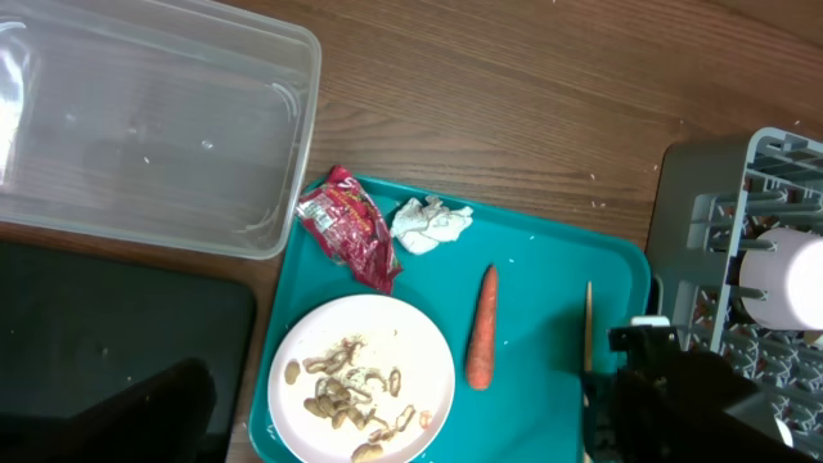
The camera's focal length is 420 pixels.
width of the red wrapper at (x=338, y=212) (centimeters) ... 6.6
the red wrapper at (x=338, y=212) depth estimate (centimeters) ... 40.7
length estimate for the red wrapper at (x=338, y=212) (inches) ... 4.7
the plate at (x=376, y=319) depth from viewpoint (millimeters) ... 428
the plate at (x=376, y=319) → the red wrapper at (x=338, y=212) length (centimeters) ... 11.5
